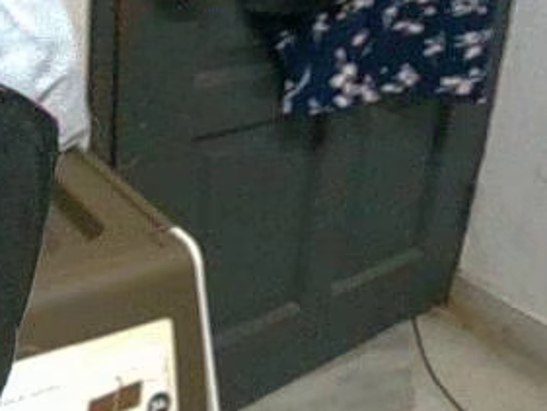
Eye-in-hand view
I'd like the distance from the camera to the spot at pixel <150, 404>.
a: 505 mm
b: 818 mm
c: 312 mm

a

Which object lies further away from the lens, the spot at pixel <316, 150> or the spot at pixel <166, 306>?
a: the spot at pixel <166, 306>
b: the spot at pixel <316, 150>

b

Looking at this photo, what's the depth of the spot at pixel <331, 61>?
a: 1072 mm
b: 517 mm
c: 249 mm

a

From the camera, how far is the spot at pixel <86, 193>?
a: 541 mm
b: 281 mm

a

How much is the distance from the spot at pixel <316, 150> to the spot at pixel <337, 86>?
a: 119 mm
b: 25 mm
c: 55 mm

a

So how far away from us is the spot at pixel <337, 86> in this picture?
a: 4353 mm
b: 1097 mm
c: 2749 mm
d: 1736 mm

b

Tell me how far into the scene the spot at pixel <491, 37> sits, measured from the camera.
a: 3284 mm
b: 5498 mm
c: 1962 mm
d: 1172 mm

d

